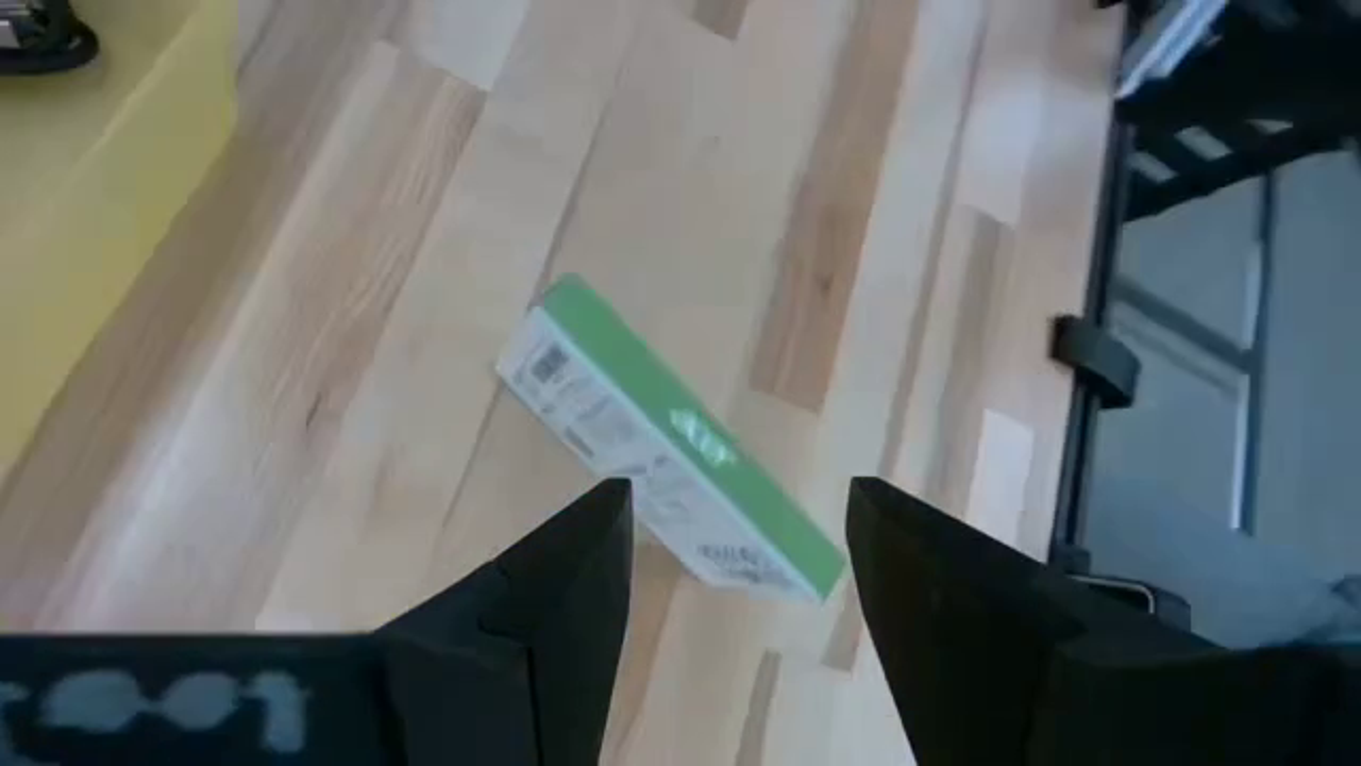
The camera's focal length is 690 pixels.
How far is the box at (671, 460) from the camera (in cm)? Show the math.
Physical size ≈ 11.7 cm
Opposite edges: (528, 316), (810, 599)
Size in pixels = √((810 − 528)² + (599 − 316)²) = 400 px
Depth = focal length × physical size ÷ size in pixels = 690 × 11.7 ÷ 400 = 20.2 cm
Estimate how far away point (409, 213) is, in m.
0.253
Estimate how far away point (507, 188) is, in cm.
26.9
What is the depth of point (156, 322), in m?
0.218
